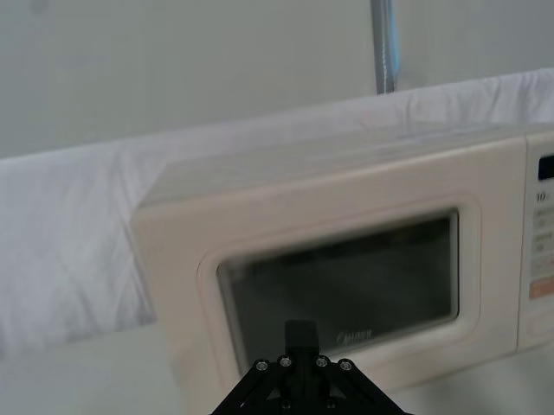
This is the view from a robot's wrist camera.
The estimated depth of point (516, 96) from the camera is 696 mm.
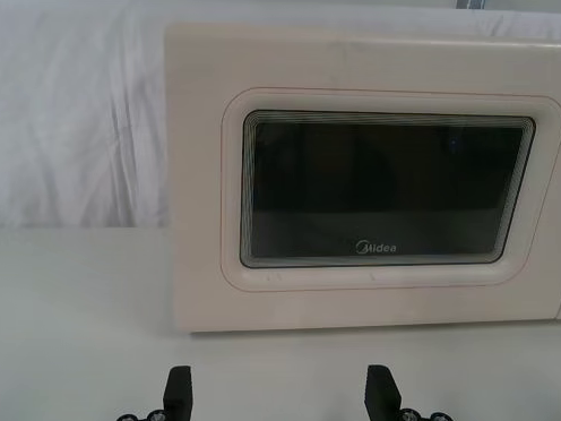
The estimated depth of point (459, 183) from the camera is 364 mm.
